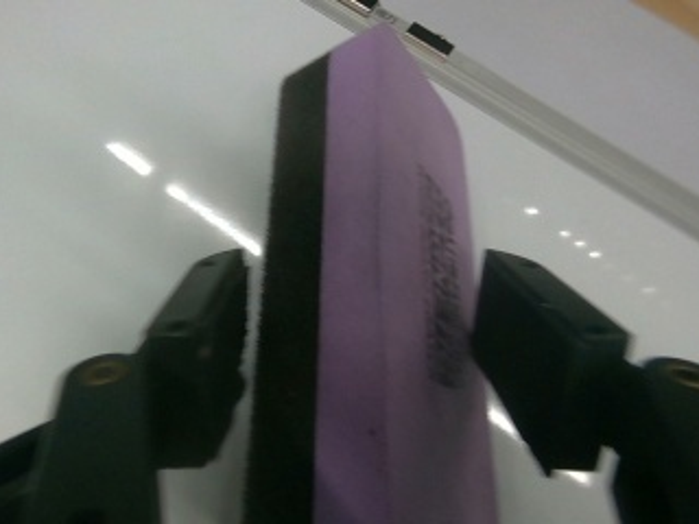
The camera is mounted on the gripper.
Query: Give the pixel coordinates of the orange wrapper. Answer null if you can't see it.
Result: null
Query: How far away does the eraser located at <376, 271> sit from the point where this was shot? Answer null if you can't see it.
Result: 3.0 inches.
